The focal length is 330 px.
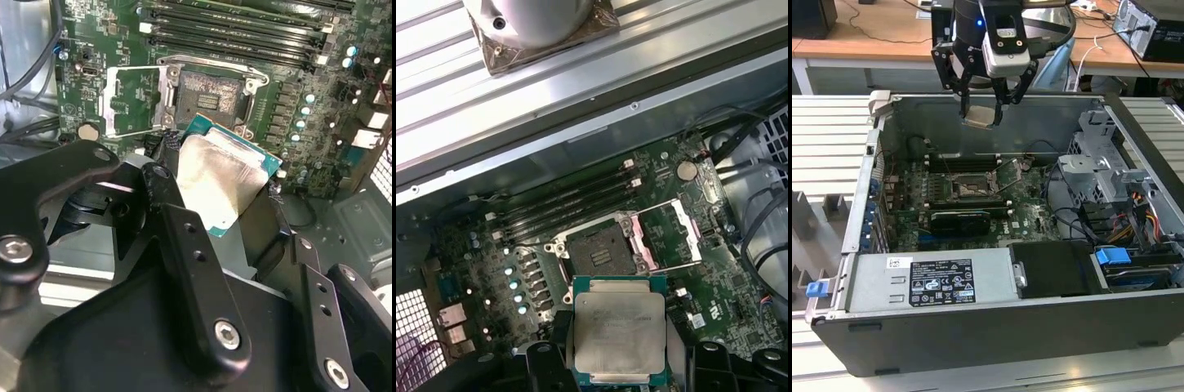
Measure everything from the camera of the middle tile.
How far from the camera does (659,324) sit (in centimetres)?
15.0

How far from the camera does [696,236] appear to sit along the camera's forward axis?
27.6cm

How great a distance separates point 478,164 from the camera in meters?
0.191

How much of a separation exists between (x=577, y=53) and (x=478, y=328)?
317 millimetres

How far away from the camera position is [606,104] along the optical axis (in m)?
0.190

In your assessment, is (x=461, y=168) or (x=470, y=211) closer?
(x=461, y=168)

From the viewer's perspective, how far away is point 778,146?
0.319m

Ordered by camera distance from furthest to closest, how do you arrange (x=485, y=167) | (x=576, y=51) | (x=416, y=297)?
(x=576, y=51), (x=416, y=297), (x=485, y=167)

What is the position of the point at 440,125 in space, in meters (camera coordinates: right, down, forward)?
(-0.174, -0.081, 0.375)

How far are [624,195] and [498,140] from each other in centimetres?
16.9

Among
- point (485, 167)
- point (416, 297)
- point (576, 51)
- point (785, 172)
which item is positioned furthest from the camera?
point (576, 51)

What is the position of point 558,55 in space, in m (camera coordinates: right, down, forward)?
(-0.039, -0.162, 0.374)

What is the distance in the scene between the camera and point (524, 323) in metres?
0.327

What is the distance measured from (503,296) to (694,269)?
0.640ft

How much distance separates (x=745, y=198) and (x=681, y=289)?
123 millimetres

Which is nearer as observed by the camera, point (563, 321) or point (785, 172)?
point (563, 321)

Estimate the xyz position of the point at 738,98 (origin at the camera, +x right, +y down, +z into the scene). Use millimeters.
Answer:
(133, -89, 290)

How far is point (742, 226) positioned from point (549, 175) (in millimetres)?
210

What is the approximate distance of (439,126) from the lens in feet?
1.231

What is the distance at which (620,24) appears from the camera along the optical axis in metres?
0.373

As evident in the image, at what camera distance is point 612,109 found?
19.0 centimetres

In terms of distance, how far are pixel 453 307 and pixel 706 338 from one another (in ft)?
0.810

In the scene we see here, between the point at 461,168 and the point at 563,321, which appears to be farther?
the point at 461,168
